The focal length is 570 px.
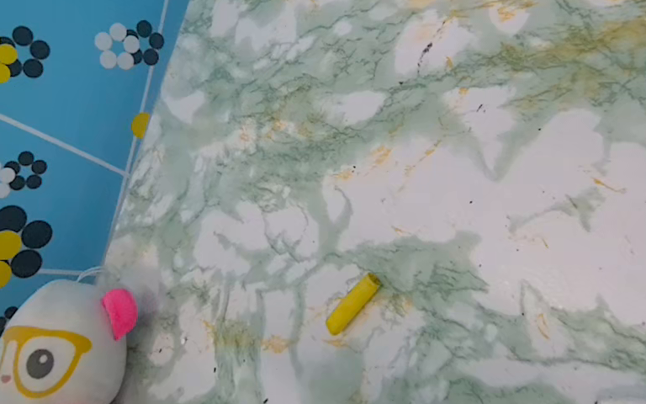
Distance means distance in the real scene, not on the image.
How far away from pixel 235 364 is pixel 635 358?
266 millimetres

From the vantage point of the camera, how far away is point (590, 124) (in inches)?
10.78

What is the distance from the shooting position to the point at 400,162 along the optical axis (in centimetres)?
35.0

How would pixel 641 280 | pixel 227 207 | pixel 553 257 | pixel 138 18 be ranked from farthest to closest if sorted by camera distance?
pixel 138 18, pixel 227 207, pixel 553 257, pixel 641 280

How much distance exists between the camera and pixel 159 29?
632 millimetres

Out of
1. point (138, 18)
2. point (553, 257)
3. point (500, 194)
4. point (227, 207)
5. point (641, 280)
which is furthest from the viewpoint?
point (138, 18)

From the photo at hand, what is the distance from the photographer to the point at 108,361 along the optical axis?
0.464 m

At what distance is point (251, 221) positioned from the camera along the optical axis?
0.435 meters

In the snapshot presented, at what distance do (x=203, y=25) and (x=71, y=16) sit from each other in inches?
5.23

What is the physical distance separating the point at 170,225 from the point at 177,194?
0.025m

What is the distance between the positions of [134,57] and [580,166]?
49.5cm

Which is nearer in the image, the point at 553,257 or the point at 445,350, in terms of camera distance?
the point at 553,257

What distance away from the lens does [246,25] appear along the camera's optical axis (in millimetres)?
499

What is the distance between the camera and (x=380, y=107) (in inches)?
14.65

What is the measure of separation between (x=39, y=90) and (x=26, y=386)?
26.2 cm

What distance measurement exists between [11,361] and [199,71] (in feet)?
0.872

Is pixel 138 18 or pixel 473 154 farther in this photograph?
pixel 138 18

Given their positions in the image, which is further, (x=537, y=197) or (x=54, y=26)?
(x=54, y=26)

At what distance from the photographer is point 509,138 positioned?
0.302 m

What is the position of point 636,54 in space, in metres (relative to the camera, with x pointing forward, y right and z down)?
(0.265, 0.158, -0.069)

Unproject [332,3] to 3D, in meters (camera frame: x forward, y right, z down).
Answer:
(0.427, 0.010, -0.144)

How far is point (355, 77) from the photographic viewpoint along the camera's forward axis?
0.393 meters

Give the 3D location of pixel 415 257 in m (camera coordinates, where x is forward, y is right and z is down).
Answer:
(0.329, 0.057, 0.029)
